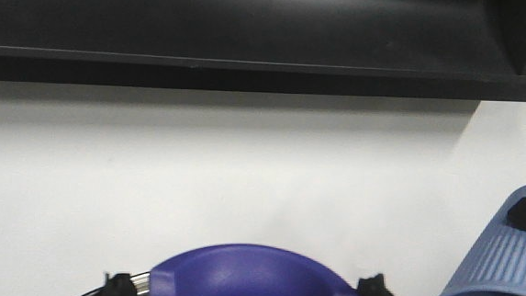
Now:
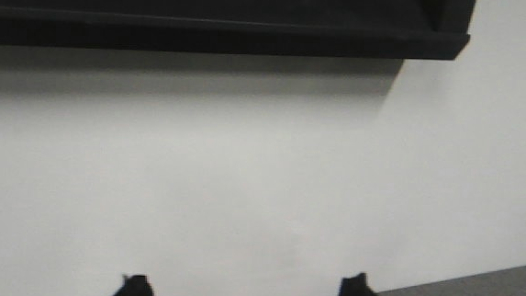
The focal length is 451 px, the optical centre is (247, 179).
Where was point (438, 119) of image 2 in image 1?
[515, 158]
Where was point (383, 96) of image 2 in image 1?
[459, 134]
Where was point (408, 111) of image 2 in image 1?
[485, 149]
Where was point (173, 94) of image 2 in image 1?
[257, 129]
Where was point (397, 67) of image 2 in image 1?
[474, 107]
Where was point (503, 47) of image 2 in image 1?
out of view
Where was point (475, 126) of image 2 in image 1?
out of view
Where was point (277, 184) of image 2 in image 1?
[349, 217]
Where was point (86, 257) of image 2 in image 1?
hidden
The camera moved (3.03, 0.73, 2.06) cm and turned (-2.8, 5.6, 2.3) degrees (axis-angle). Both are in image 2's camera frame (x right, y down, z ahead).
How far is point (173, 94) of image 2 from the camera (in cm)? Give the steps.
Match in image 1: (257, 129)
Lens distortion: small
Without the rotation = (257, 129) rotated by (2.8, -5.6, -2.3) degrees = (210, 107)
Parallax in x = 210 - 173 = 37 px
Pixels from centre = 210 - 247 = -37 px
Depth = (focal length · move right - pixels from centre · move ahead) / parallax = (451 · 3.03 - (-37) · 2.06) / 37 = (1366.53 - (-76.22)) / 37 = 1442.75 / 37 = 39.0 cm
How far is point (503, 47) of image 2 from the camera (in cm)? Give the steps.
Match in image 1: out of view, so can't triangulate
Depth by eye ≈ 50.1 cm
